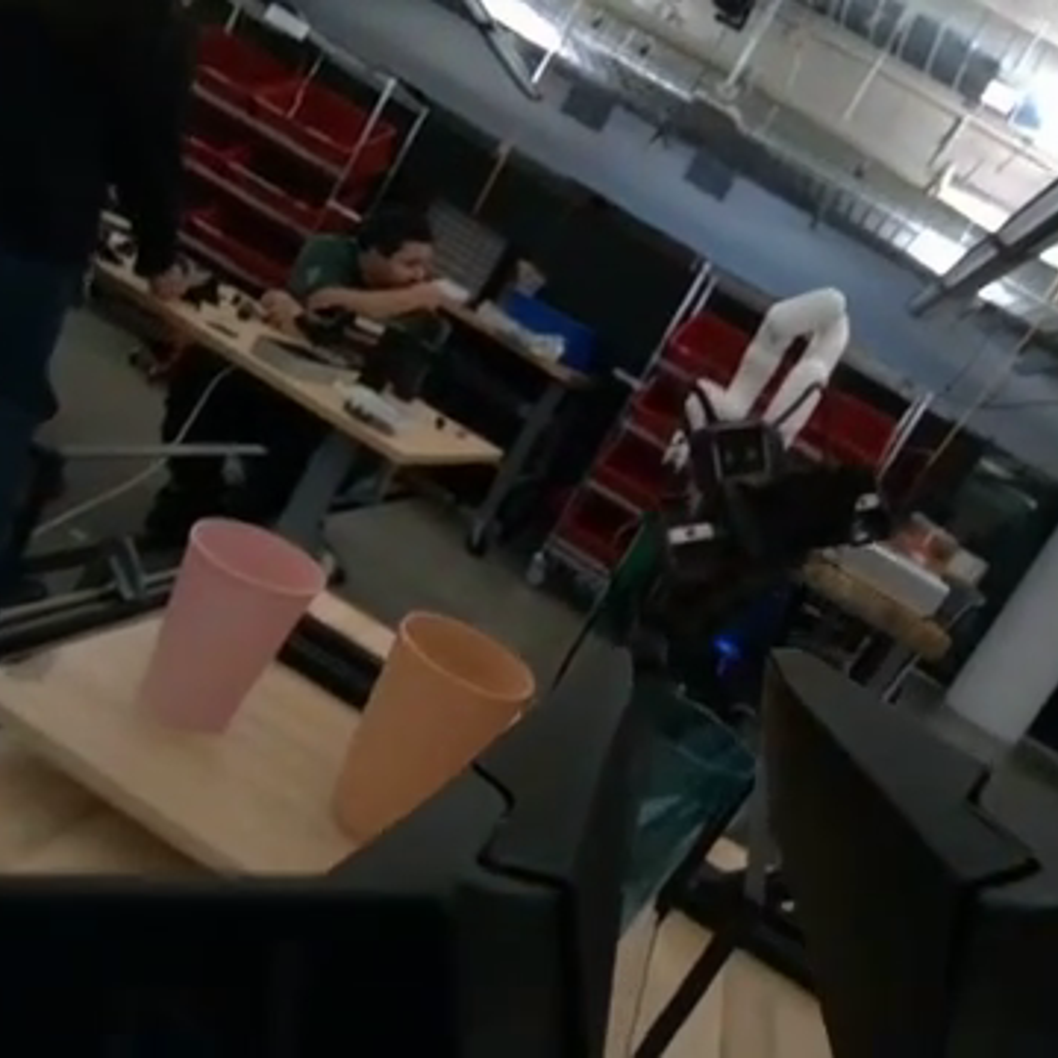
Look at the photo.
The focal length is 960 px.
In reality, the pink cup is 2.6 in wide.
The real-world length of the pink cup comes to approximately 4.9 in.
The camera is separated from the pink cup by 20.9 in.
